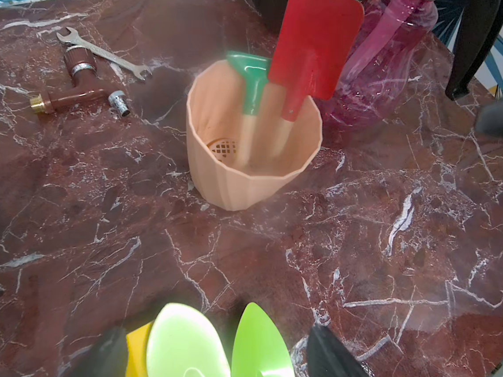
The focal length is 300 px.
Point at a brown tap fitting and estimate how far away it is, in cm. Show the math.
Pixel: (91, 88)
Edges: (80, 103), (82, 46)
Size in pixels = √((82 − 80)² + (103 − 46)²) = 57 px
Real size ≈ 7.2 cm
Depth = focal length × real size ÷ size in pixels = 300 × 7.2 ÷ 57 = 37.9 cm
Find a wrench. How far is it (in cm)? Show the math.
Pixel: (141, 69)
Edges: (67, 34), (149, 74)
Size in pixels = √((149 − 67)² + (74 − 34)²) = 91 px
Real size ≈ 13.3 cm
Depth = focal length × real size ÷ size in pixels = 300 × 13.3 ÷ 91 = 43.8 cm
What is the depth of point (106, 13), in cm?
48.0
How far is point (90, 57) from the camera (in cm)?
40.2
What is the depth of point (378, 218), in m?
0.411
